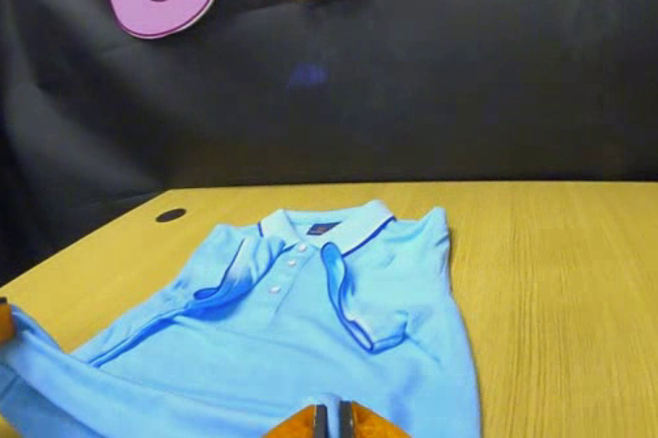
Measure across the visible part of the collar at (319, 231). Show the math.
Physical size ≈ 15.1 cm
Endpoints: (263, 237), (386, 224)
Size in the image = √((386 − 263)² + (237 − 224)²) = 124 px
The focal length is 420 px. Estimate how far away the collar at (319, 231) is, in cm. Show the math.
Depth = focal length × physical size ÷ size in the image = 420 × 15.1 ÷ 124 = 51.1 cm
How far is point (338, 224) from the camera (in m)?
0.503
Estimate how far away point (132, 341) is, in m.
0.343
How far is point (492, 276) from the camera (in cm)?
36.7
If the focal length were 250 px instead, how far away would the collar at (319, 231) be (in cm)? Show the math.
Depth = focal length × physical size ÷ size in the image = 250 × 15.1 ÷ 124 = 30.4 cm
